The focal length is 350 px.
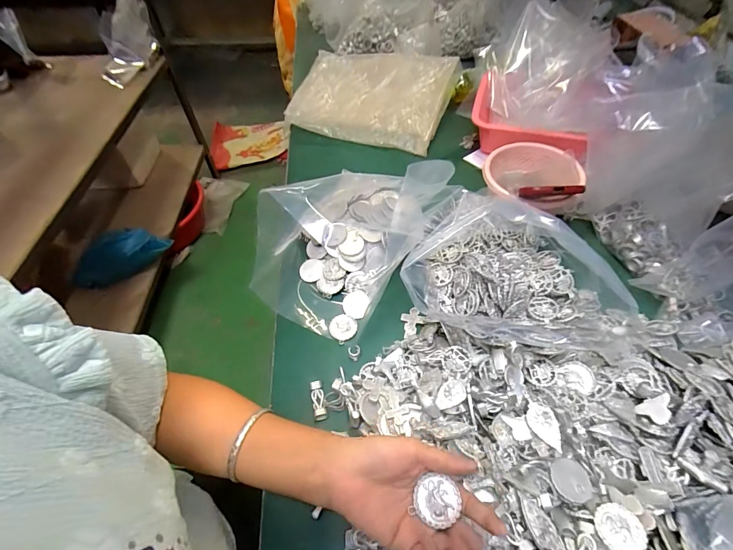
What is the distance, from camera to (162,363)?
1.097 feet

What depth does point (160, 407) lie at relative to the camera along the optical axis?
314 mm

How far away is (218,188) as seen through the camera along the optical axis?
172.3 centimetres

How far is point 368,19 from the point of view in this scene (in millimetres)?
908

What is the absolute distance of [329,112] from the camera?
0.773m

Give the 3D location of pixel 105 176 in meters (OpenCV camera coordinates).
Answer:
(-1.029, -0.389, 1.382)

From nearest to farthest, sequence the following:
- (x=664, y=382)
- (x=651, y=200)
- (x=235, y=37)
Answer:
(x=664, y=382) < (x=651, y=200) < (x=235, y=37)

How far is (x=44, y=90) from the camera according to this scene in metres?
1.154

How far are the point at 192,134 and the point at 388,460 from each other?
209.0cm

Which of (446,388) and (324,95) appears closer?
(446,388)

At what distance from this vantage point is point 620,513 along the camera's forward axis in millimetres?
306

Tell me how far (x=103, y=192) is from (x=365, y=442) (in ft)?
5.253

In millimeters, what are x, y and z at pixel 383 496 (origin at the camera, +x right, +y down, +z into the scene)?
(13, 177, 280)

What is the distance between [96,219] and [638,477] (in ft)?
5.790

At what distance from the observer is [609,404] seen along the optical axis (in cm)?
35.4

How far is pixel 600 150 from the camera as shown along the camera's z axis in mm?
541

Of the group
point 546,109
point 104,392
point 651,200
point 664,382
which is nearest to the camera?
point 104,392

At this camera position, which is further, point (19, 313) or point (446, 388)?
point (446, 388)

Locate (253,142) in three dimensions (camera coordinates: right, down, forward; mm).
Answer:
(-599, -698, 1856)

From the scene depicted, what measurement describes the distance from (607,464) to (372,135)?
0.659 meters

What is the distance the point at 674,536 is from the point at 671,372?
154mm

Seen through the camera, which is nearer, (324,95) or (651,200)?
(651,200)

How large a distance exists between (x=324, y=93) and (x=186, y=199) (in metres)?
0.992
